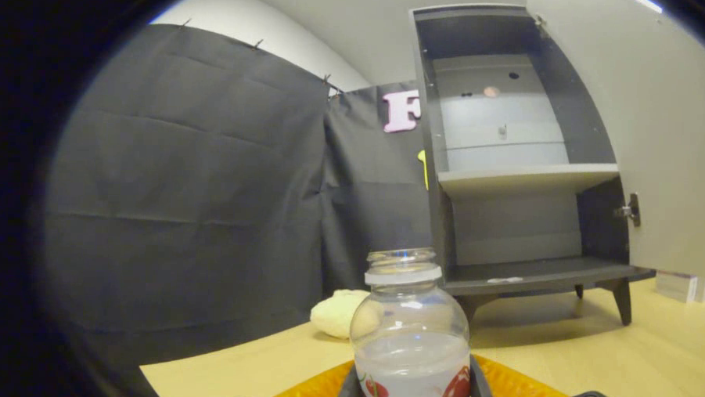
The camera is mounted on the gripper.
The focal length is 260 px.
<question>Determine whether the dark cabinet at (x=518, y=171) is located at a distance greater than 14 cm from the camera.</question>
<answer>yes</answer>
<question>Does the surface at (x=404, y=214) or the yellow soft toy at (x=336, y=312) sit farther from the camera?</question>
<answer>surface at (x=404, y=214)</answer>
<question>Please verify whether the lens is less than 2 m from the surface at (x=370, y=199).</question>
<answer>yes</answer>
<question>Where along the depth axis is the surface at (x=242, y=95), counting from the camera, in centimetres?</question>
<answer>99</answer>
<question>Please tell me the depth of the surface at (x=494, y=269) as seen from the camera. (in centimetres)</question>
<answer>44</answer>
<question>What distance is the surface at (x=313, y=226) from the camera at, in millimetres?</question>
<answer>1076</answer>
